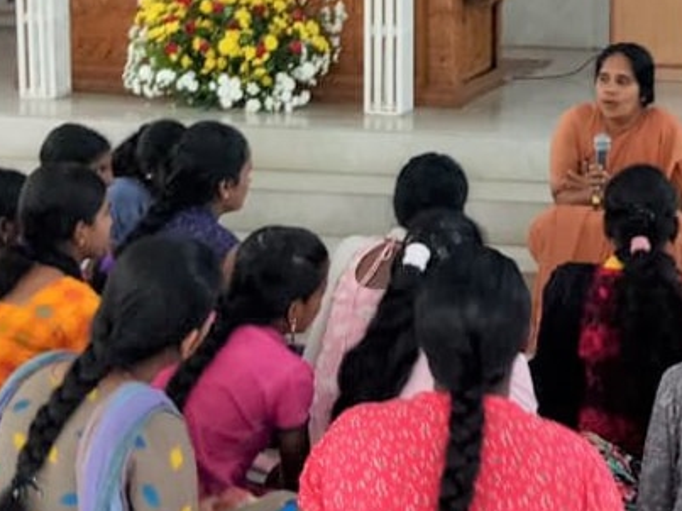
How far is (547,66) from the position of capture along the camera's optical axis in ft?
32.5

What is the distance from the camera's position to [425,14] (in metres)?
7.86

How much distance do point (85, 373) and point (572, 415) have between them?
1.63 meters

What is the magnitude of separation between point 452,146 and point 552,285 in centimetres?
295

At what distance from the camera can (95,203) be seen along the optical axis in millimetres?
3706

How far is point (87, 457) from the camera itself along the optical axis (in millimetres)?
2724

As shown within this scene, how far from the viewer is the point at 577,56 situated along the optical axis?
1060 centimetres

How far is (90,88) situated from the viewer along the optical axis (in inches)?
325

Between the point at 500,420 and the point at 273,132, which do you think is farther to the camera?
the point at 273,132

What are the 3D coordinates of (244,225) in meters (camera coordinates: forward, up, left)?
(6.67, 0.12, 0.38)

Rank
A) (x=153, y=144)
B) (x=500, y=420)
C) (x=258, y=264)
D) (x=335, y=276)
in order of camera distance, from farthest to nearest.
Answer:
1. (x=153, y=144)
2. (x=335, y=276)
3. (x=258, y=264)
4. (x=500, y=420)

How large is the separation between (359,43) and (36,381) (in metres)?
5.17

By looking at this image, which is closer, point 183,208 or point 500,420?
point 500,420

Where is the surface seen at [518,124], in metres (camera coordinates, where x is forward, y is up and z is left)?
(7.30, 0.57, -0.77)

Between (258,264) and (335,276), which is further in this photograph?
(335,276)

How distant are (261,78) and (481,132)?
1.10 metres

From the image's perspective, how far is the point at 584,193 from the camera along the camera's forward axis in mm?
5269

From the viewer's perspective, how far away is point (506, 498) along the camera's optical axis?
243 cm

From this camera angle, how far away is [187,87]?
761cm

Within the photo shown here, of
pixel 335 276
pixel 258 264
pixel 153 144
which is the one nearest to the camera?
pixel 258 264

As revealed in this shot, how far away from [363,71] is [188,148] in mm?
3712

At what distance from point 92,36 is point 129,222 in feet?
12.3

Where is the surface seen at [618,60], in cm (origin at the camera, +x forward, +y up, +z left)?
(518, 60, -85)
